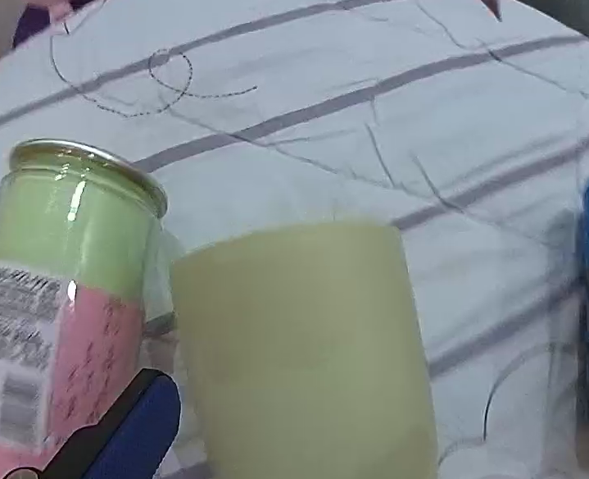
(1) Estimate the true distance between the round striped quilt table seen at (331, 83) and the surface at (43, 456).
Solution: 7.9 inches
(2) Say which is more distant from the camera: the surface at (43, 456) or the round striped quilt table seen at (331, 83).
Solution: the round striped quilt table seen at (331, 83)
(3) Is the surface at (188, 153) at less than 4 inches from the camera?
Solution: no
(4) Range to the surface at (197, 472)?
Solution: 7.0 inches
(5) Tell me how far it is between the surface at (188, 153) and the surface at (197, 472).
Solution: 5.3 inches
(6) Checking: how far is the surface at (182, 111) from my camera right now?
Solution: 9.1 inches
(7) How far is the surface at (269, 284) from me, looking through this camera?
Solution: 5.1 inches
